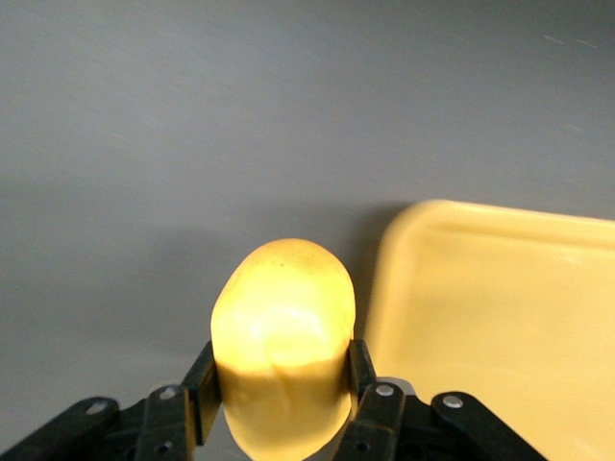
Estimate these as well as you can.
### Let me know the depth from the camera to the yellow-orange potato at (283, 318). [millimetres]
132

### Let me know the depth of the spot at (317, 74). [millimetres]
238

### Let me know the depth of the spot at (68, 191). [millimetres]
247

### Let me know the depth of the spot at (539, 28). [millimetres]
238

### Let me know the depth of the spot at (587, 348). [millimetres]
291

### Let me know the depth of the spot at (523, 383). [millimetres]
295

